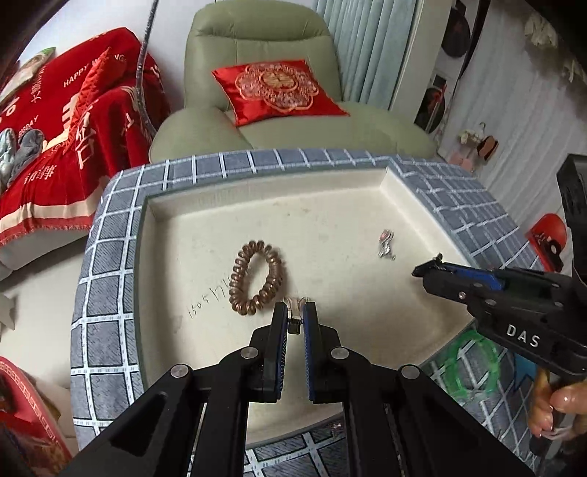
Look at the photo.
how far is pixel (442, 314) from pixel (354, 250) in real life
108 mm

how far is pixel (465, 162) from pixel (425, 240) in real life
2175 mm

how far is pixel (248, 388) from pixel (295, 354) in real life
83 mm

Let me know the depth of pixel (425, 240).
233 mm

Estimate depth: pixel (248, 388).
66 mm

